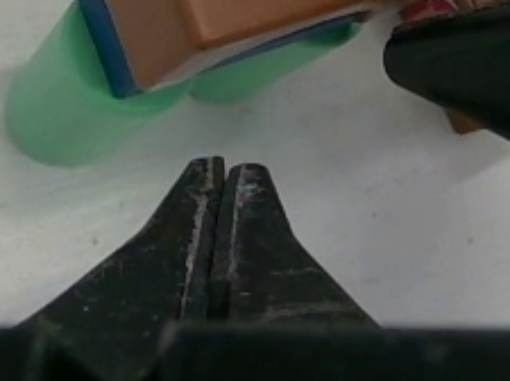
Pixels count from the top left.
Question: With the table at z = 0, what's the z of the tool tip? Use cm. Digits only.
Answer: 8.7

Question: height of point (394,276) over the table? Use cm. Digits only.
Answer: 0.0

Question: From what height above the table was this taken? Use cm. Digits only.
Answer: 22.3

